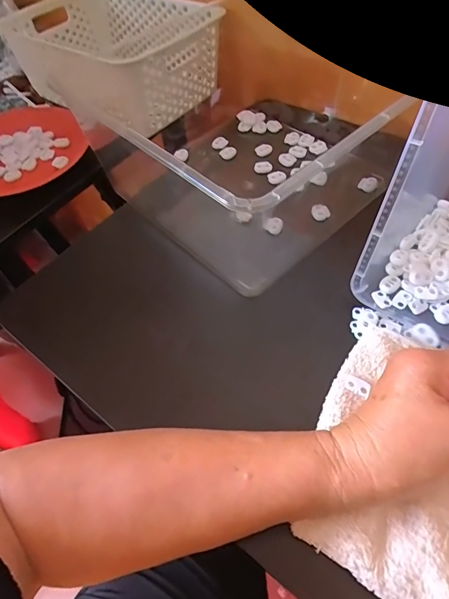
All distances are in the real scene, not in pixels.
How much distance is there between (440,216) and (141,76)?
396 mm

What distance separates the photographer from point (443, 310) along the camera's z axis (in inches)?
13.43

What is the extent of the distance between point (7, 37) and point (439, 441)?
0.80 m

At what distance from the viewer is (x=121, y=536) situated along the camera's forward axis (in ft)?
0.74

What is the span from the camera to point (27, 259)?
57.9 cm

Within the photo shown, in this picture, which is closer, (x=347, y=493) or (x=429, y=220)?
(x=347, y=493)

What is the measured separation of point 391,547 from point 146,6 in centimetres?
76.7

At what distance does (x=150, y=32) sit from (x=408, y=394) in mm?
712

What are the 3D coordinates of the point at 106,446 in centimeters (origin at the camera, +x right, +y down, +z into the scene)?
(-7.8, 9.7, 25.8)

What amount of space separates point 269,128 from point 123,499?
1.612 ft

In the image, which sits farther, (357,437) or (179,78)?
(179,78)

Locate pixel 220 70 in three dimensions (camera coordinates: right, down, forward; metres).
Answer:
(-0.006, -0.351, 0.579)

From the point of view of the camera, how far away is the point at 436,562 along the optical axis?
9.25 inches

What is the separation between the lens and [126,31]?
26.51 inches

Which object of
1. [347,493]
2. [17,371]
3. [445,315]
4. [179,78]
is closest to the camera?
[347,493]

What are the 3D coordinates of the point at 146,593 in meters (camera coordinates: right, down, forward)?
(-0.078, 0.290, 0.391)

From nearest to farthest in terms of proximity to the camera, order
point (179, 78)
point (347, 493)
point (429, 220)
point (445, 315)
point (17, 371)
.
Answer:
point (347, 493), point (445, 315), point (429, 220), point (179, 78), point (17, 371)

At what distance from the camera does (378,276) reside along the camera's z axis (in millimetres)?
366

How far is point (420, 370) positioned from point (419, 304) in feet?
0.44

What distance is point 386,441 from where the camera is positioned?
0.23 m

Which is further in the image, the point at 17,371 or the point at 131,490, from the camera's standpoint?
the point at 17,371

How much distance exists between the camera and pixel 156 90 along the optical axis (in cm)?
50.9

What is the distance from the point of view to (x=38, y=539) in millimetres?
219
